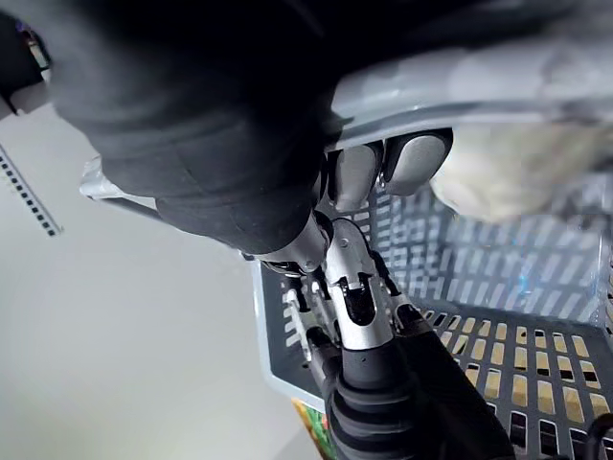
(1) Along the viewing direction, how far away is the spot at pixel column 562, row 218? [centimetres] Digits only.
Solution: 25.8
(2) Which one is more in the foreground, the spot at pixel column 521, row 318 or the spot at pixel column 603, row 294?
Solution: spot at pixel column 603, row 294
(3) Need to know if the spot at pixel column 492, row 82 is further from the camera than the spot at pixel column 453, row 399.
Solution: Nope.
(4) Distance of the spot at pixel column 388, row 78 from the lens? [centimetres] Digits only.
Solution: 6.0
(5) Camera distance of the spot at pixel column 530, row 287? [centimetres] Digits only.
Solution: 28.6
